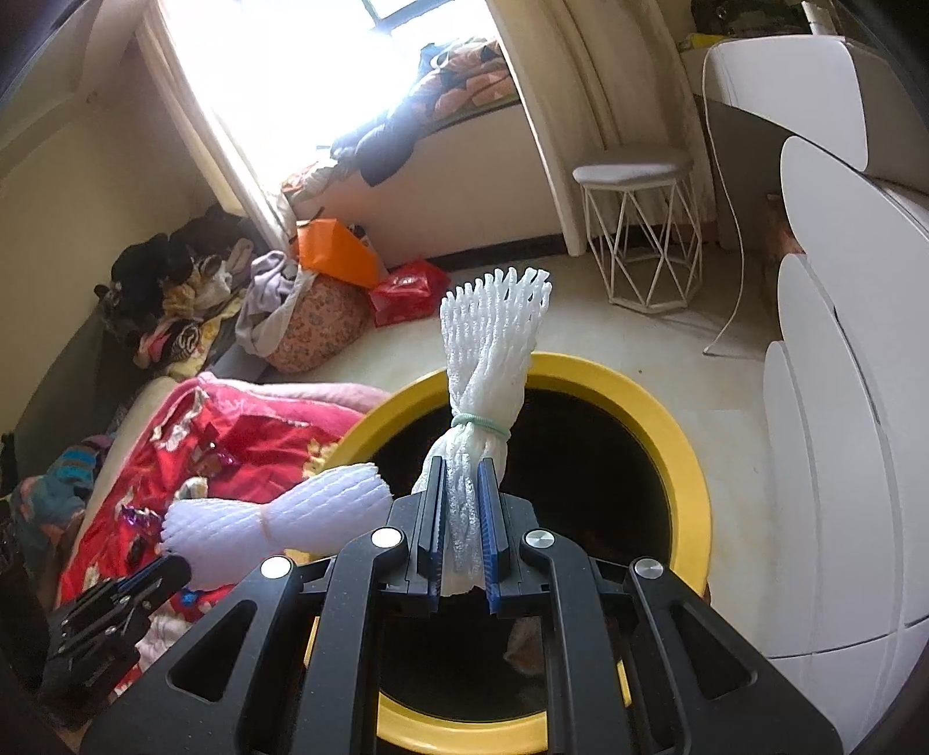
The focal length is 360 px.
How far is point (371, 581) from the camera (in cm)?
6.4
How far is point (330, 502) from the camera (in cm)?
17.2
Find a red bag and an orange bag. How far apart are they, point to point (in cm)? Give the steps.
Red bag: at (414, 289), depth ≈ 146.1 cm
Orange bag: at (330, 250), depth ≈ 139.6 cm
Difference in the image plane ≈ 40.7 cm
Depth difference = 146.1 − 139.6 = 6.5 cm
Total distance = √(difference in the image plane² + depth difference²) = √(40.7² + 6.5²) = 41.2 cm
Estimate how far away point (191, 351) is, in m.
1.403
